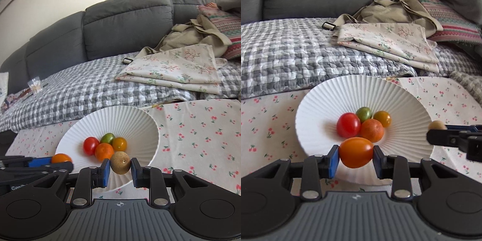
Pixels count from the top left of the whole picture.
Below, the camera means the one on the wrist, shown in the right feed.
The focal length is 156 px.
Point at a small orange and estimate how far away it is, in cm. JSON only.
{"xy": [372, 130], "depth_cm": 22.4}
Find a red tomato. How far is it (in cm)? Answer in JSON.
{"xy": [348, 124], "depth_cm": 22.2}
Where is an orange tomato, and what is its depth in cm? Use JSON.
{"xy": [356, 152], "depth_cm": 13.8}
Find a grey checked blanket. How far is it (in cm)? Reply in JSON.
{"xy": [270, 55], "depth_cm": 29.9}
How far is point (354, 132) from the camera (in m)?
0.223
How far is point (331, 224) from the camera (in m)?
0.044
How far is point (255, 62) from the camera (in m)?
0.281
